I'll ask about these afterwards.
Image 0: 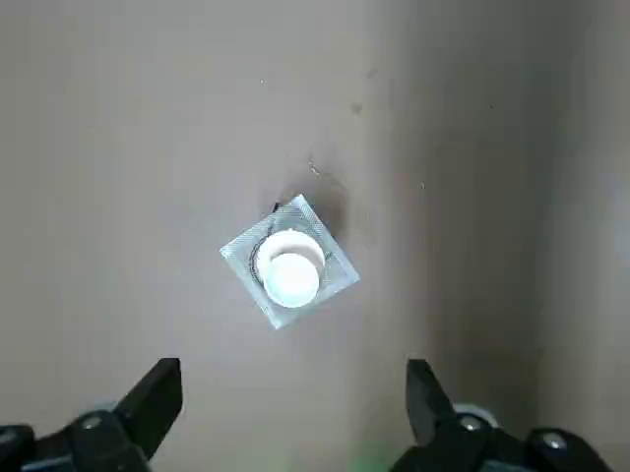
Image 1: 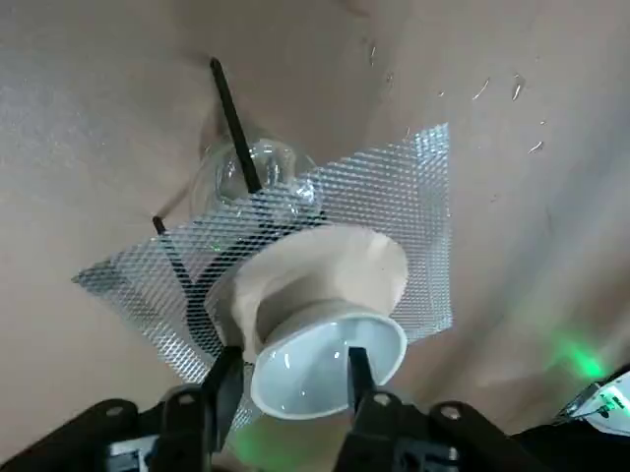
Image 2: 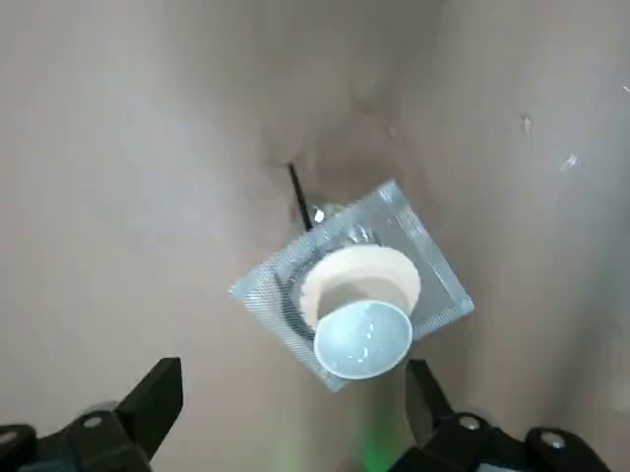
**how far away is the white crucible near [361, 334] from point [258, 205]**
16.7 centimetres

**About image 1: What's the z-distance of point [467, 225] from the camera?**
37.2 centimetres

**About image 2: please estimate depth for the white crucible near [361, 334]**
25.1 centimetres

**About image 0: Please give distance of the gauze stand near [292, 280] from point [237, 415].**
35.8 centimetres

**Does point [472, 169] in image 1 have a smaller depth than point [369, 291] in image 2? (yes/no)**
no

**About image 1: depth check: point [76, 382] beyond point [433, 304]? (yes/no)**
yes

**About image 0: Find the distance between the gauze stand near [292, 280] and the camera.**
45.2 centimetres

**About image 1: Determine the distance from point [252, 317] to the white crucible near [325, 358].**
3.7 centimetres

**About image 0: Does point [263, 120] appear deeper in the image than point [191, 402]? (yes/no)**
no

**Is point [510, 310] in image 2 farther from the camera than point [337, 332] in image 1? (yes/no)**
yes

